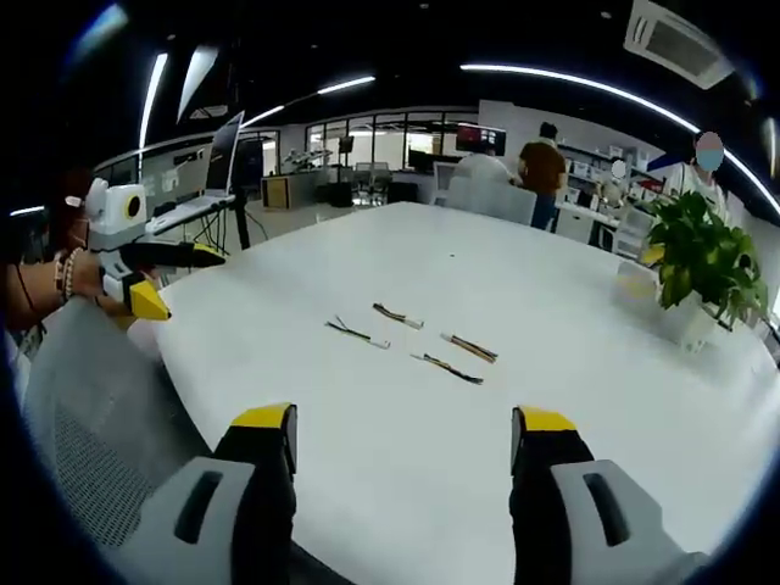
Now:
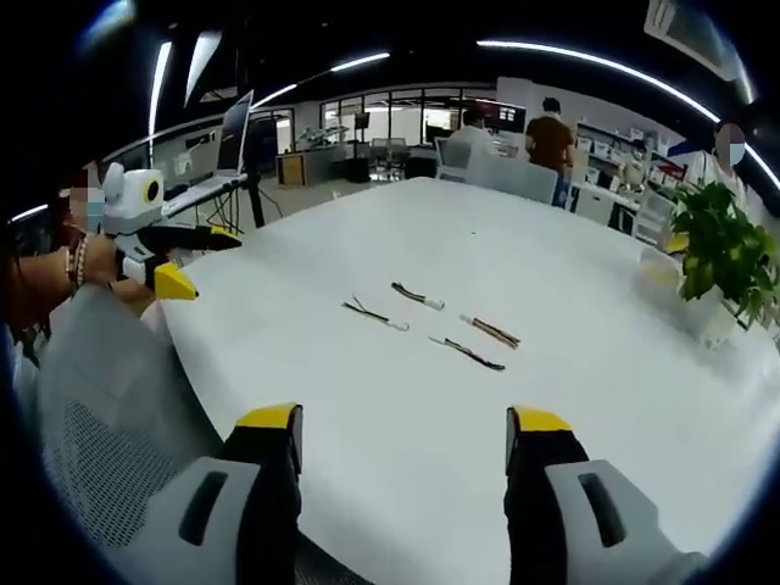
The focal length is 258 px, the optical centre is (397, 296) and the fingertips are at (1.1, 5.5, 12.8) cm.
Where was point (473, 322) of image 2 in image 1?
[452, 340]
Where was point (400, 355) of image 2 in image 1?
[381, 372]
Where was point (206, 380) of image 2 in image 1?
[195, 397]
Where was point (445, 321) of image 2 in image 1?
[424, 338]
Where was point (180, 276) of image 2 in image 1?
[155, 296]
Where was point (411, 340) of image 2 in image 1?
[392, 357]
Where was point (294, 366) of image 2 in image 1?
[279, 382]
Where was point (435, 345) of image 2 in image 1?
[415, 361]
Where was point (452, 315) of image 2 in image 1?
[432, 333]
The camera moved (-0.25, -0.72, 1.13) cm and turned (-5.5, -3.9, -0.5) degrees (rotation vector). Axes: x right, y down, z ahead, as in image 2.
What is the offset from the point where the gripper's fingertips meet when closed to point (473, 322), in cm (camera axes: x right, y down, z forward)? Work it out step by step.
Same point in image 1: (452, 340)
Lens distortion: small
With the camera's turn undone = (452, 340) rotated by (5.5, 3.9, 0.5) degrees = (470, 316)
Disparity in y = 316 − 322 = -6 px, too small to triangulate
Estimated depth ≈ 31.8 cm
Right of the camera ≈ 9.7 cm
Down from the camera ≈ 3.4 cm
Offset = (right, down, depth) − fingertips = (9.7, 3.4, 31.8) − (1.1, 5.5, 12.8) = (8.6, -2.1, 19.0) cm
Is that point where the fingertips would close? no
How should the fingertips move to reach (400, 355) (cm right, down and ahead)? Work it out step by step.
Same point in image 1: (381, 372)
Lens distortion: too large to triangulate
Estimated depth ≈ 27.8 cm
Right of the camera = (x − centre x) × depth / focal length = (400 − 397) × 27.8 / 258 = 0.3 cm
Down from the camera = (y − centre y) × depth / focal length = (355 − 296) × 27.8 / 258 = 6.4 cm
Offset = (right, down, depth) − fingertips = (0.3, 6.4, 27.8) − (1.1, 5.5, 12.8) = (-0.8, 0.9, 15.0) cm
Is that point where the fingertips would close? no
